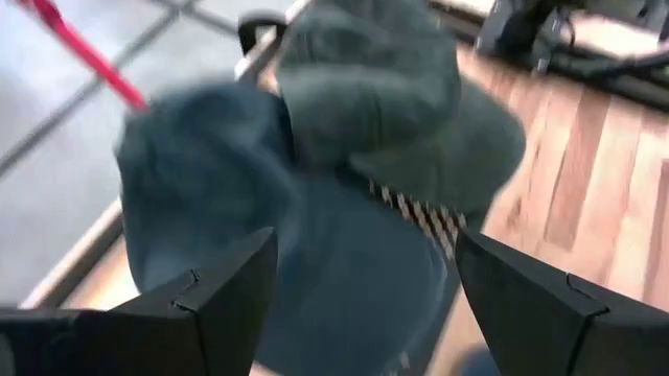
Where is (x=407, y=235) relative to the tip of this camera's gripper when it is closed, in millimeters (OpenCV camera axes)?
(43, 14, 144)

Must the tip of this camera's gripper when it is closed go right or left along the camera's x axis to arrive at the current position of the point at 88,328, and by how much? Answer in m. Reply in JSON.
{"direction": "left", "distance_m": 0.036}

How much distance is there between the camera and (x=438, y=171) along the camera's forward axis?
10.51 inches

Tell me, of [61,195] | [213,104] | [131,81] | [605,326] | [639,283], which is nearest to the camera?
[605,326]

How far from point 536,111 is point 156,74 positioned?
1.77 m

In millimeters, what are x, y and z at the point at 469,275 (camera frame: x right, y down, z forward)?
(38, 24, 96)

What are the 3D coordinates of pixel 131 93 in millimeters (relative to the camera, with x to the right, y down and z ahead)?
(-220, -104, 359)

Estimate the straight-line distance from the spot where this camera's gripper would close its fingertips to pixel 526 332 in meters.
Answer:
0.05

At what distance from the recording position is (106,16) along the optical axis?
192.0cm

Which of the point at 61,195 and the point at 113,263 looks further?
the point at 61,195

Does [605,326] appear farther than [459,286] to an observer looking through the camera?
No

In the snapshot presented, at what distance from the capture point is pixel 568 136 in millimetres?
529

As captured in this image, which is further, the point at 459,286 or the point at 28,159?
the point at 28,159

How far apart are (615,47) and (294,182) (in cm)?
70.5

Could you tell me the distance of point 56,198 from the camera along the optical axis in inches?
55.30

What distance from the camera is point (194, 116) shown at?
0.595 ft

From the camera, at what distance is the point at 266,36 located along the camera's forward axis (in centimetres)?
60.8

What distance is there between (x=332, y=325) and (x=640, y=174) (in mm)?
544

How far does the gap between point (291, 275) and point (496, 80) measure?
0.54 meters

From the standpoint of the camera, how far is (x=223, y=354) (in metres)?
0.07

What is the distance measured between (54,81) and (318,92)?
2.12 meters

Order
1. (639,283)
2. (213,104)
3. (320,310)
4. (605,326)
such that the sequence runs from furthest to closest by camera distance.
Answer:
(639,283), (320,310), (213,104), (605,326)

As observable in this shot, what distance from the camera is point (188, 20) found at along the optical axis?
6.229 ft

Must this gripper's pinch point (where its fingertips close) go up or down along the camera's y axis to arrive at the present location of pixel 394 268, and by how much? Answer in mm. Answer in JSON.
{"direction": "down", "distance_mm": 35}

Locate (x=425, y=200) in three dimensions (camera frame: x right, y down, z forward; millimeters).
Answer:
(71, 7, 268)

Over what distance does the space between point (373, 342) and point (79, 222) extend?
1.55 metres

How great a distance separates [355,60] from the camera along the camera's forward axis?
0.912ft
